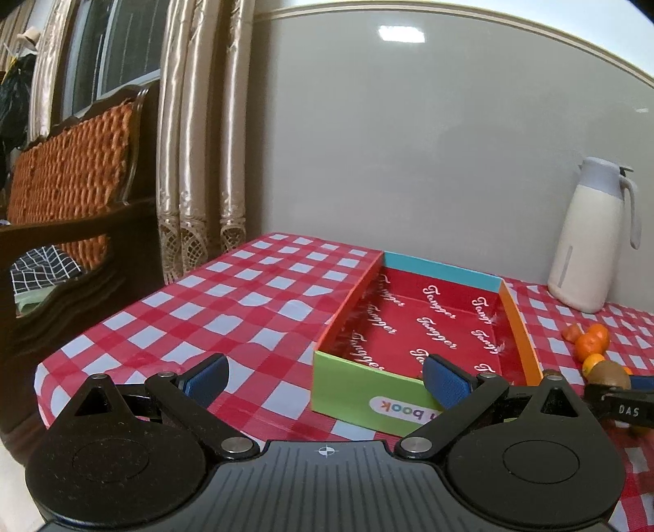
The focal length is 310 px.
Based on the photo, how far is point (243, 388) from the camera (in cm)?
22.6

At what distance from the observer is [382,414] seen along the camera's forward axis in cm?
18.7

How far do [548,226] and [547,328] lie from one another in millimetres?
259

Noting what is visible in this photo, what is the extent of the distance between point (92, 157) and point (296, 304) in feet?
2.634

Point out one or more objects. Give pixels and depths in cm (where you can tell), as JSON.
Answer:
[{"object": "box", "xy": [356, 389], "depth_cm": 18.7}, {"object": "wicker chair", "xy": [70, 172]}]

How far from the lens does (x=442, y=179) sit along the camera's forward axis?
0.535 meters

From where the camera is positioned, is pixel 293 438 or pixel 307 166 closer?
pixel 293 438

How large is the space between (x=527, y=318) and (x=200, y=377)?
16.71 inches

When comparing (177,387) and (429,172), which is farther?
(429,172)

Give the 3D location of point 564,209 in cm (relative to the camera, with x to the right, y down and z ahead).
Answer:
(46.6, -14.3, 45.4)

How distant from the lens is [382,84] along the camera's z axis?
0.505m

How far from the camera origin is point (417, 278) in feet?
1.256

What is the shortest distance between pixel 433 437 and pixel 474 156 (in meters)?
0.570

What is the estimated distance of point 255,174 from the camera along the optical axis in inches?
26.43

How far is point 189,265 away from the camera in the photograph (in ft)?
2.031

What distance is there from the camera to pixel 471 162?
501mm

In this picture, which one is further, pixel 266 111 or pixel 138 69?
pixel 138 69

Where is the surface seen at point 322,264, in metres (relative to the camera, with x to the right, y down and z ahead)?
(-0.006, -0.028, 0.487)
